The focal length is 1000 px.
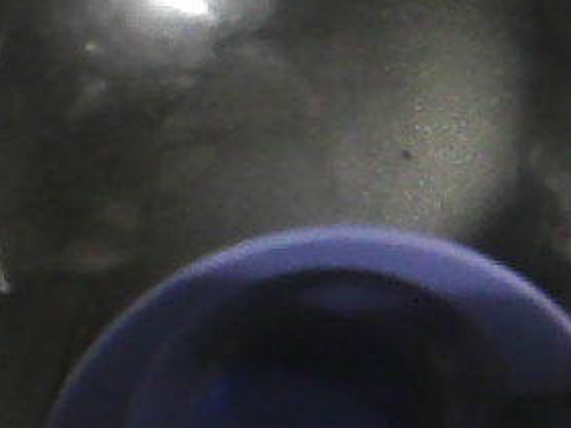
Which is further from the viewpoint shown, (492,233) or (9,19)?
(492,233)

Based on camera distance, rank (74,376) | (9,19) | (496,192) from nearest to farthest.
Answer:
1. (74,376)
2. (9,19)
3. (496,192)

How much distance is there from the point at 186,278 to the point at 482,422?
32 millimetres

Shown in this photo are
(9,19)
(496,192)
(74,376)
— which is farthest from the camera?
(496,192)

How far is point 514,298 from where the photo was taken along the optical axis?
0.310 feet

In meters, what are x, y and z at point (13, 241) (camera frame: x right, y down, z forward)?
(-0.060, 0.006, 0.227)

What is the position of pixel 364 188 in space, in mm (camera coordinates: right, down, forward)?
(18, -6, 227)

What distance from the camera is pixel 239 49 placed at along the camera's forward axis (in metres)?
0.213

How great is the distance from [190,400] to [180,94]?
124 mm

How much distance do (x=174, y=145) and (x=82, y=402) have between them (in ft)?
0.425

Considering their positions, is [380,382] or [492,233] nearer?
[380,382]

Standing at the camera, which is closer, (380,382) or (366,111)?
(380,382)

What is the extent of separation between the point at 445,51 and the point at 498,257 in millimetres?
48

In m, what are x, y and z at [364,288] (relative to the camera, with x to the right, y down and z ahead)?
(0.008, 0.007, 0.098)

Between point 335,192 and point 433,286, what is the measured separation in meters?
0.132

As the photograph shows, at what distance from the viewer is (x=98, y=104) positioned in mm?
216

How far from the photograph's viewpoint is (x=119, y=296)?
23.1 centimetres

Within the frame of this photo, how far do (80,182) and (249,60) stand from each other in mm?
46

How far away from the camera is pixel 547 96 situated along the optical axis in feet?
0.721

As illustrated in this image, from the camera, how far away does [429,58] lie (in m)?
0.218

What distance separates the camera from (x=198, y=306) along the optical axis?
0.315ft

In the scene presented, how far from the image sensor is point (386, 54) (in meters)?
0.217

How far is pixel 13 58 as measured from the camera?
0.210m
